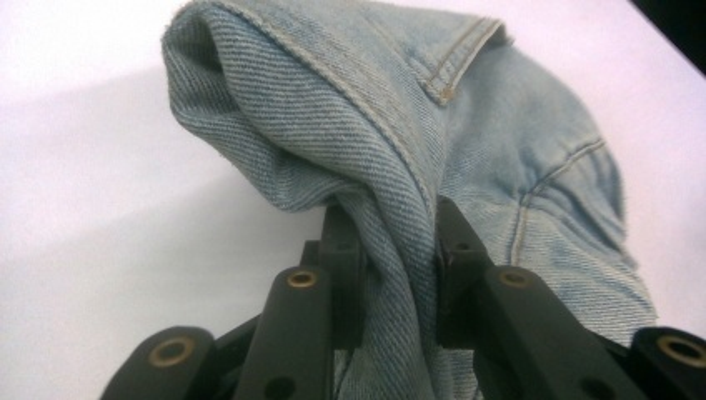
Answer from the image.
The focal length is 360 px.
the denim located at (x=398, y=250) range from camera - 3 in
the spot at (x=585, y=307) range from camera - 7 in
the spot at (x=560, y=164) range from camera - 9 in
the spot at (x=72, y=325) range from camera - 5 in
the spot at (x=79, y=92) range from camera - 6 in
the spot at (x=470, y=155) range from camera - 8 in
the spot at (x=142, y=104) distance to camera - 6 in
